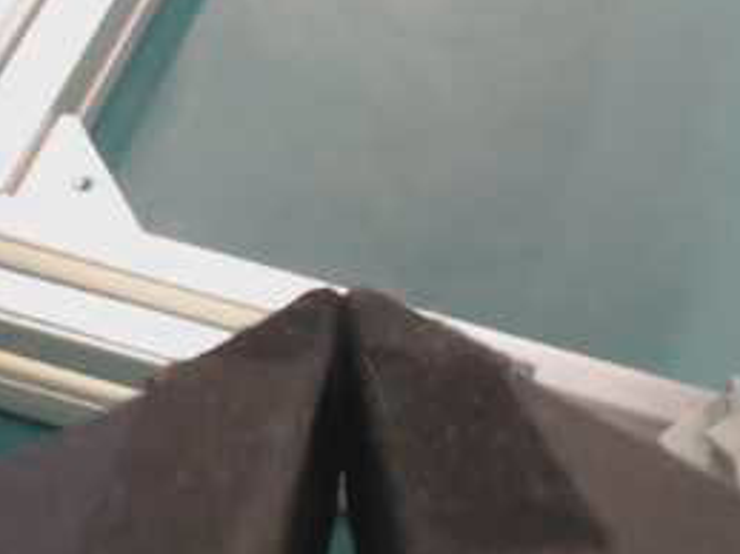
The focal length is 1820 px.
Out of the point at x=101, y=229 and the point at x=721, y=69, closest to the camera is the point at x=101, y=229.
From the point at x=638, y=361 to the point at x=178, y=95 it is 0.122 m.
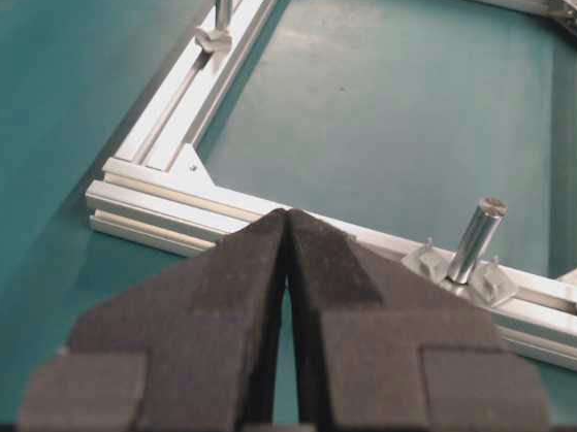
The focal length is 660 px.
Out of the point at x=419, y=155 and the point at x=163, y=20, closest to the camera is the point at x=419, y=155.
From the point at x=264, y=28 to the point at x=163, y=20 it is 0.077 m.
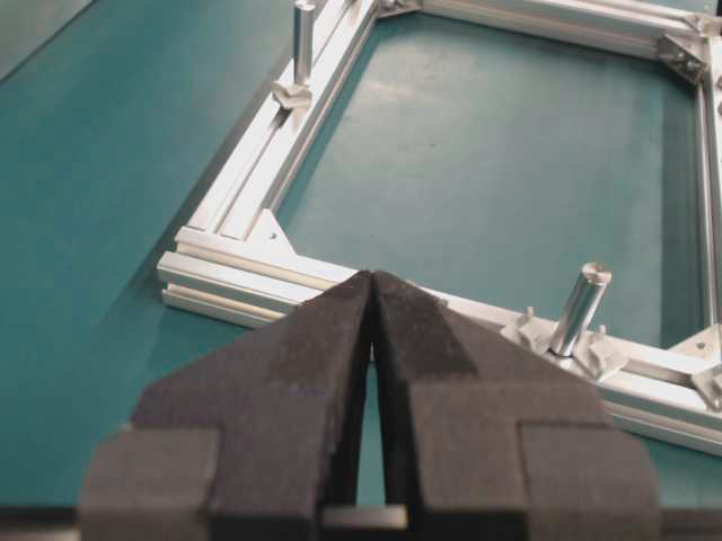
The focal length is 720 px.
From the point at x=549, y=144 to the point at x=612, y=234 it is 0.083 m.
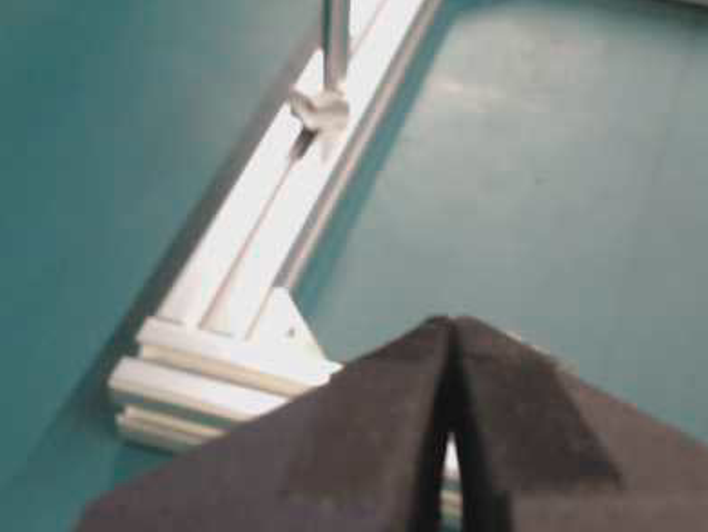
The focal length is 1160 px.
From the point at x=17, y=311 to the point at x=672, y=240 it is 0.252 m.
